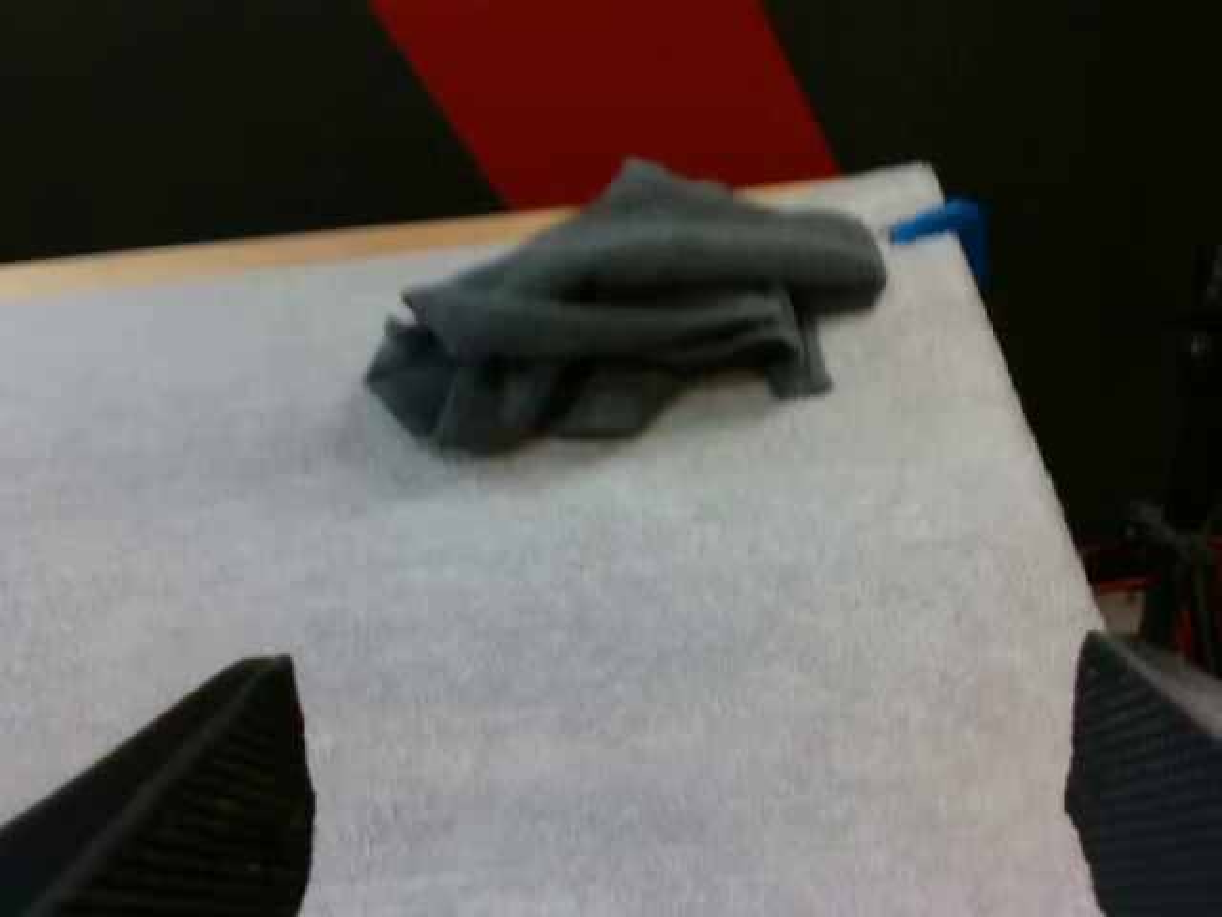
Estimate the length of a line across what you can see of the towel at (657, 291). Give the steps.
Physical size ≈ 26.9 cm
Endpoints: (376, 352), (877, 245)
Size in pixels = √((877 − 376)² + (352 − 245)²) = 512 px
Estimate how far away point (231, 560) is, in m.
0.538
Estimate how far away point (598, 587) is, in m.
0.498
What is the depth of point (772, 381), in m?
0.580
